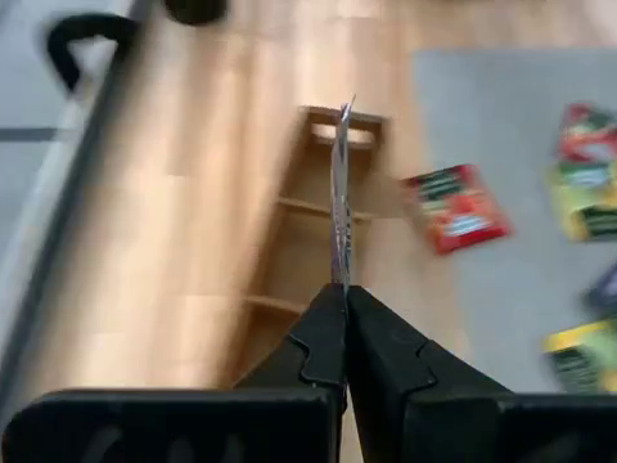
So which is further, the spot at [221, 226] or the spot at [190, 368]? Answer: The spot at [221, 226].
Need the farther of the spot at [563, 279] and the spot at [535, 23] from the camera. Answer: The spot at [535, 23].
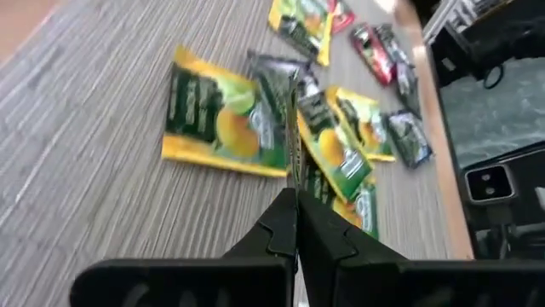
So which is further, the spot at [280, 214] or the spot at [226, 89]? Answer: The spot at [226, 89].
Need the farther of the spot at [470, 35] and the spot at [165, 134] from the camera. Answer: The spot at [470, 35].
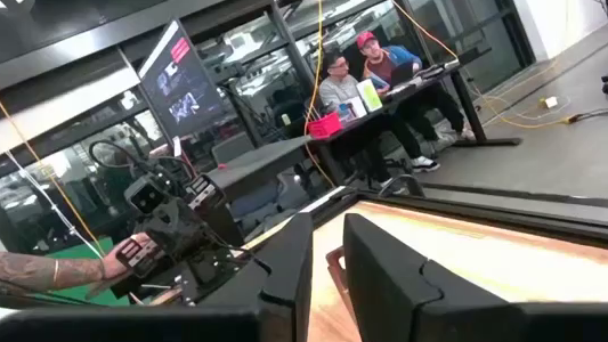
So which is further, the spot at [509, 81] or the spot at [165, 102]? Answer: The spot at [509, 81].
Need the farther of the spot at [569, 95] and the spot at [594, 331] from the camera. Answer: The spot at [569, 95].
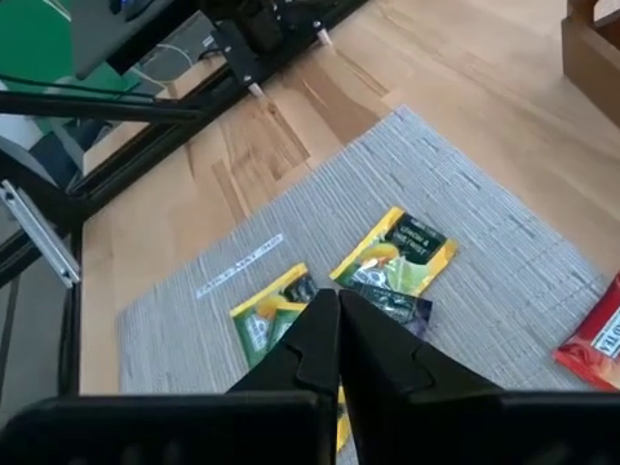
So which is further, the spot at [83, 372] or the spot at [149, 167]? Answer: The spot at [149, 167].
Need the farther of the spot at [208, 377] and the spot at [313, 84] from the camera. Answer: The spot at [313, 84].
